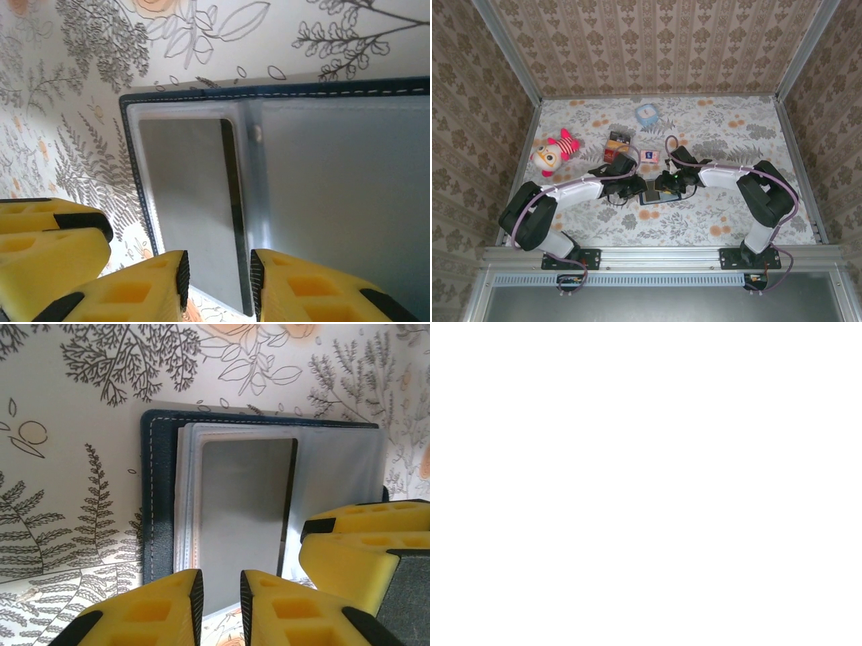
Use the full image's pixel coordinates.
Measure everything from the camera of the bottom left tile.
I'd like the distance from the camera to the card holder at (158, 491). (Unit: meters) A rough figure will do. ~0.11 m
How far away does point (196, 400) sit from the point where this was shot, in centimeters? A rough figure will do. ~11 cm
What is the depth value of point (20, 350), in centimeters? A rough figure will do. ~7 cm
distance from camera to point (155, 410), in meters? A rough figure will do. ~0.10 m
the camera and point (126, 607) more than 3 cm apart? Yes
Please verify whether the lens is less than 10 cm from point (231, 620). No
